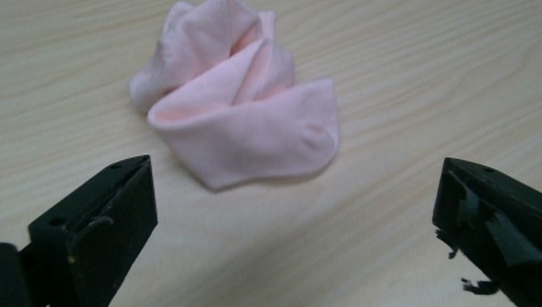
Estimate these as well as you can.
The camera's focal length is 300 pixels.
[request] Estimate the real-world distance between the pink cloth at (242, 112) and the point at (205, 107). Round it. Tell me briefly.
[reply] Straight-line distance, the pink cloth at (242, 112) to the point at (205, 107): 2 centimeters.
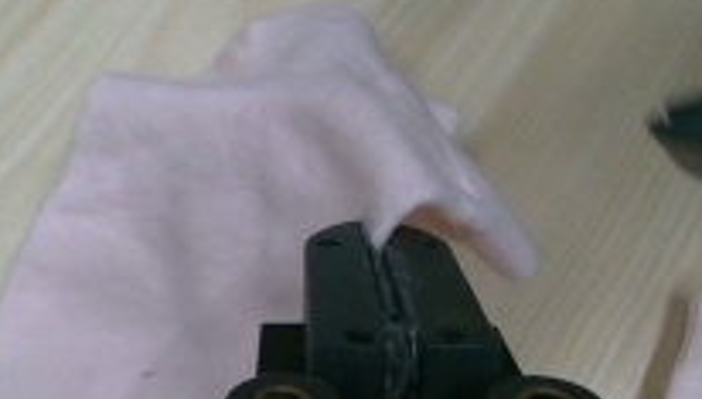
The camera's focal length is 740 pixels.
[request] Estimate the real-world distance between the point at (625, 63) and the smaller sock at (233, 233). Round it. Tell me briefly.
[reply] Straight-line distance, the point at (625, 63) to the smaller sock at (233, 233): 12 centimeters.
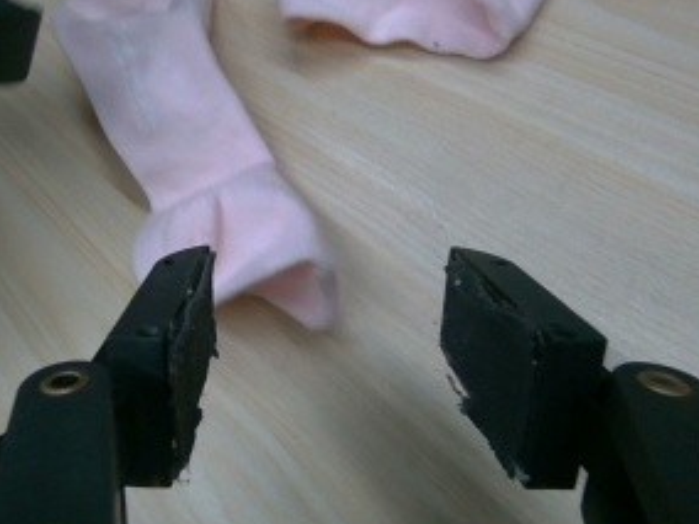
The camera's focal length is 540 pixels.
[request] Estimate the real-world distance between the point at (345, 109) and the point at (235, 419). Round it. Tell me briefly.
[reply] Straight-line distance, the point at (345, 109) to the point at (235, 419): 10 centimeters.
